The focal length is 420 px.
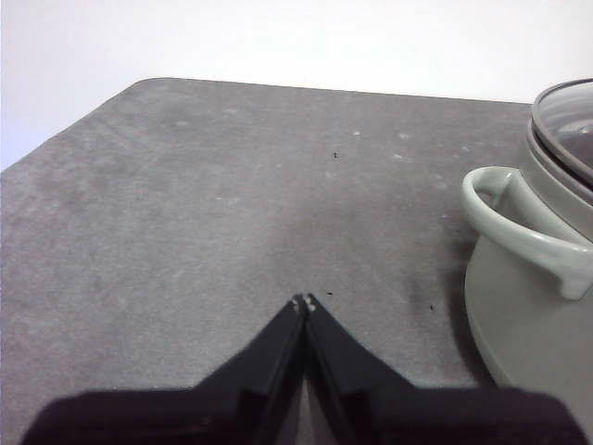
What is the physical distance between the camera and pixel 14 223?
360mm

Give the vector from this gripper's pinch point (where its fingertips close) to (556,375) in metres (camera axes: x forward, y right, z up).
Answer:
(0.056, 0.113, -0.041)

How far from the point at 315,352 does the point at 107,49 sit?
2.583 ft

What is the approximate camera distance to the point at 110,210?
1.260ft

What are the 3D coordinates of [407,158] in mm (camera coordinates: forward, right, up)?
(514, 127, 78)

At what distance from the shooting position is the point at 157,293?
298 mm

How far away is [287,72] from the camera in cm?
73.6

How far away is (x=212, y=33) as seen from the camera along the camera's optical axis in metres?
0.71

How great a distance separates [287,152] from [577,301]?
1.251ft

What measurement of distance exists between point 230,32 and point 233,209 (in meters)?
0.44

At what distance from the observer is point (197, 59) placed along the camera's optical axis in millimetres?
730

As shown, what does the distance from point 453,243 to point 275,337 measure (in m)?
0.30

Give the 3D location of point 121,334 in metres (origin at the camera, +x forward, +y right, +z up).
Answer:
(0.267, -0.114, -0.070)

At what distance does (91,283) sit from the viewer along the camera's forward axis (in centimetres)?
30.3

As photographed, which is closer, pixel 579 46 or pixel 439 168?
pixel 439 168

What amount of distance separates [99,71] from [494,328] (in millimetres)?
768

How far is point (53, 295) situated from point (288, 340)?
0.846ft

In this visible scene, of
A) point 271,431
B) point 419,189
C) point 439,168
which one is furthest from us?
point 439,168

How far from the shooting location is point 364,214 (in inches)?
15.77

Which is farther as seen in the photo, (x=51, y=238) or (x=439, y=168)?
(x=439, y=168)

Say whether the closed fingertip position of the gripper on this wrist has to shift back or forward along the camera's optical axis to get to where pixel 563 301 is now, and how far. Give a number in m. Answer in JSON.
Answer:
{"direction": "forward", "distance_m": 0.047}

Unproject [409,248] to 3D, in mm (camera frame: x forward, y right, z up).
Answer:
(358, 90, -22)

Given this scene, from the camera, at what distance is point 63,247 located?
0.34 meters

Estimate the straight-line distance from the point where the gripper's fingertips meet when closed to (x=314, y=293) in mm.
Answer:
176

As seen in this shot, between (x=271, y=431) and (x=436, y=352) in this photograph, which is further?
(x=436, y=352)

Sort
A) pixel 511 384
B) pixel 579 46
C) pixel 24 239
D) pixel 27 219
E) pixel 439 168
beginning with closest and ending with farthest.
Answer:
pixel 511 384
pixel 24 239
pixel 27 219
pixel 439 168
pixel 579 46

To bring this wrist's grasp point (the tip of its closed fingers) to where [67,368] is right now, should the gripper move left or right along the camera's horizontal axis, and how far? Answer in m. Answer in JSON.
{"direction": "left", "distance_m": 0.136}
